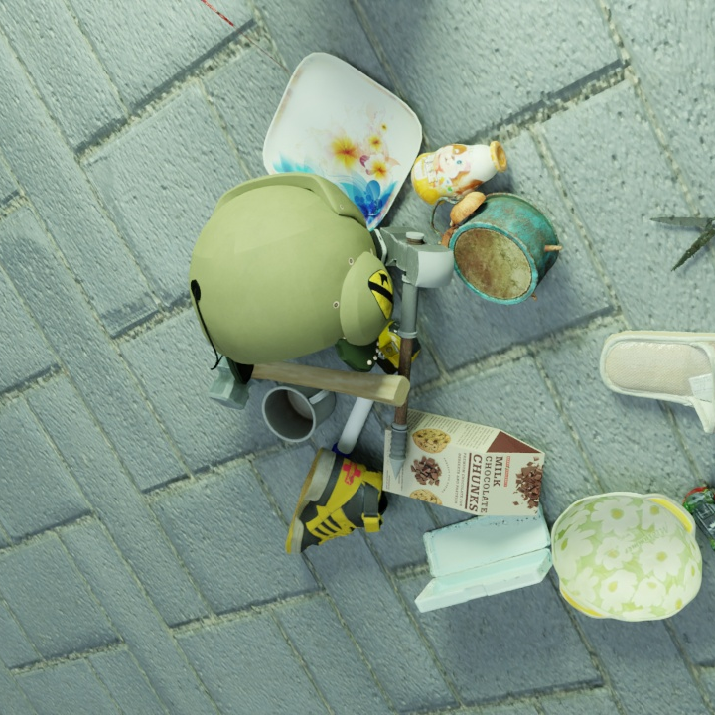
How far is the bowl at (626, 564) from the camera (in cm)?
116.7
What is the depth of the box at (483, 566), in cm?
123.9
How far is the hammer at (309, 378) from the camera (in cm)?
118.1
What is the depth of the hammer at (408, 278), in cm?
113.4
